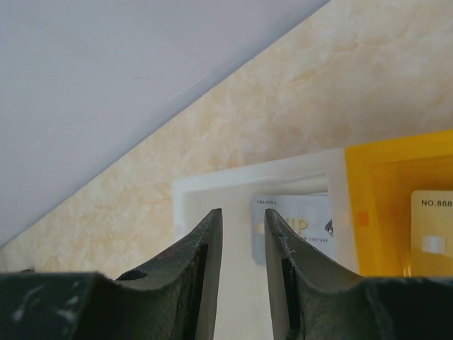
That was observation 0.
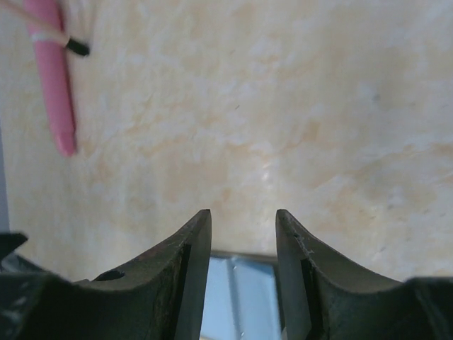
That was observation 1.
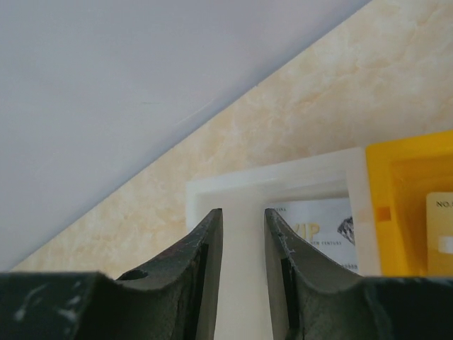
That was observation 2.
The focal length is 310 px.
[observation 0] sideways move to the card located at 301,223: Right: 4 centimeters
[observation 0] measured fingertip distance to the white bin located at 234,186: 5 centimeters
